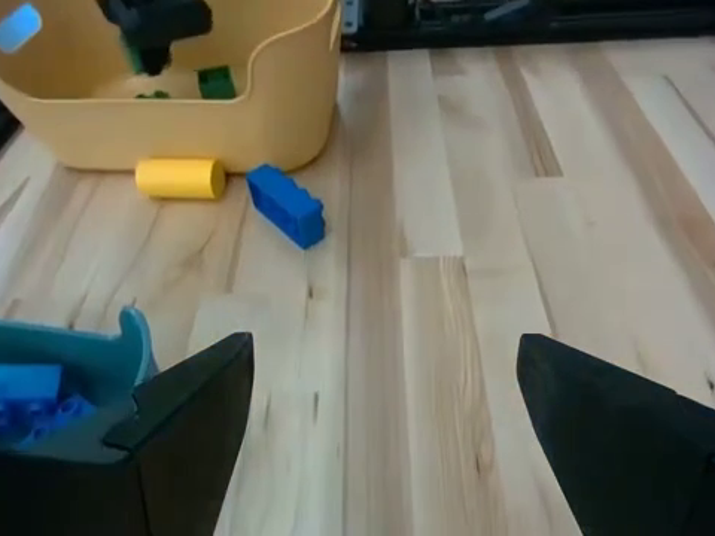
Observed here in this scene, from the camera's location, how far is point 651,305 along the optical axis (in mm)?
298

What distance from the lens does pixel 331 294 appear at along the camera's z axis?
12.31 inches

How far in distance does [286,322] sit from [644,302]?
0.221 meters

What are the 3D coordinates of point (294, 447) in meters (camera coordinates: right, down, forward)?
(-0.033, 0.094, 0.249)

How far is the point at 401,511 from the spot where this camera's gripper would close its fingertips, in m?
0.153

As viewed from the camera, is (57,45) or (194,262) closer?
(194,262)

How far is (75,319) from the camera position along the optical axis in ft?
1.007

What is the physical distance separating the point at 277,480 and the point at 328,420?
0.129ft

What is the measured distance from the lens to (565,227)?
343 mm

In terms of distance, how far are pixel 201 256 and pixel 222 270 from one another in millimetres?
21

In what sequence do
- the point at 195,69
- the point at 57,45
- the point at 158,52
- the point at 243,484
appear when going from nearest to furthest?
the point at 243,484, the point at 158,52, the point at 57,45, the point at 195,69

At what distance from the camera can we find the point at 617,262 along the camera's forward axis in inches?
12.60

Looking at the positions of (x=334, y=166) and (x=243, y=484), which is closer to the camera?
(x=243, y=484)

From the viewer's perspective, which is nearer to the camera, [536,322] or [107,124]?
[536,322]

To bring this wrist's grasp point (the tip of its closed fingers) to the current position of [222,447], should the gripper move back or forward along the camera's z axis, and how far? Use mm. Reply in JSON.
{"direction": "back", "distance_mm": 24}

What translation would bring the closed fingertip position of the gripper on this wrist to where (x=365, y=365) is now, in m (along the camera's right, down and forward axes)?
(-0.003, 0.036, 0.169)

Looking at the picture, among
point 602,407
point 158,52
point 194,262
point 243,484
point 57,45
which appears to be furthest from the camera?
point 57,45

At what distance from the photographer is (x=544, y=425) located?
0.310 feet

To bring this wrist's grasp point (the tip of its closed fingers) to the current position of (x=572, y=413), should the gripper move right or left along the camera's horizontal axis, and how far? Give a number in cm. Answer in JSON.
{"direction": "right", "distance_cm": 3.0}

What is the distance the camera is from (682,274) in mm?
312

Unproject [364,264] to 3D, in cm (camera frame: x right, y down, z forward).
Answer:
(0.4, -0.2, 32.8)

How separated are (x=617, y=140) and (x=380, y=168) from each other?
0.198 meters

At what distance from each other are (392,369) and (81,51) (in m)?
0.422

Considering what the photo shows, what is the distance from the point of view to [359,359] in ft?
0.923

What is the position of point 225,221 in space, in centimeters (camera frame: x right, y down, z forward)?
(-9.9, -3.5, 36.0)

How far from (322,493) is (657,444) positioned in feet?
0.652

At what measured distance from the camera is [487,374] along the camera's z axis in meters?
0.272
